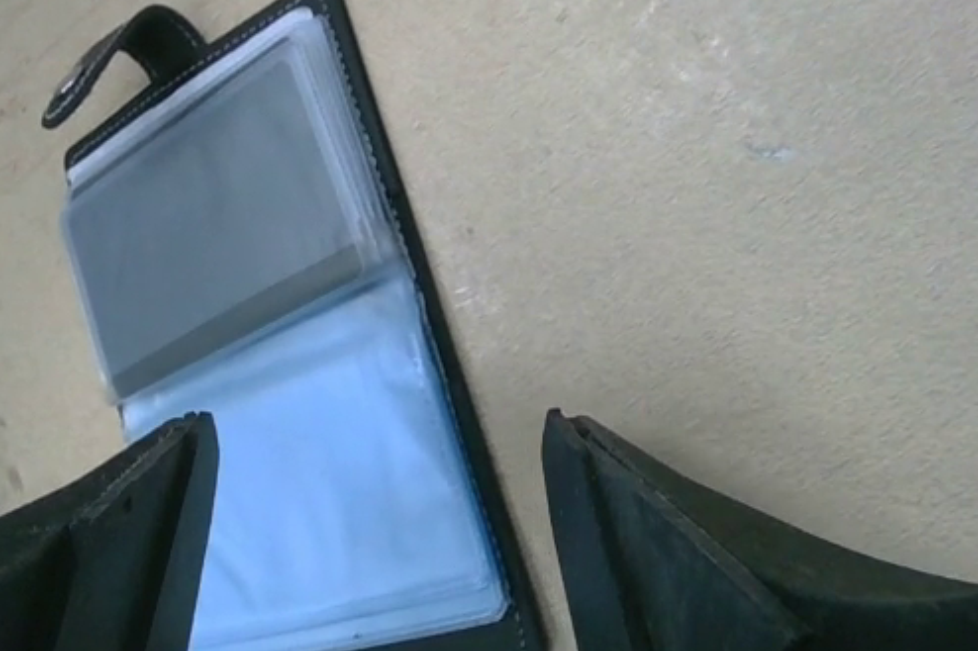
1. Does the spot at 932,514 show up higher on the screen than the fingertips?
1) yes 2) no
2
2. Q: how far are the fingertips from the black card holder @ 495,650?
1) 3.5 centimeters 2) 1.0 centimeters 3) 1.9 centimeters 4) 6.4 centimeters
4
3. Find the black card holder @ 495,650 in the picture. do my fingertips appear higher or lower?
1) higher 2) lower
1
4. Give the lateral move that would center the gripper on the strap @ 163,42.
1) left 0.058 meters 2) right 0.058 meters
1
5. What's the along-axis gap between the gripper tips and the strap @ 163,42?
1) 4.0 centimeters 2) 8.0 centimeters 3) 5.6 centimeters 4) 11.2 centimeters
4
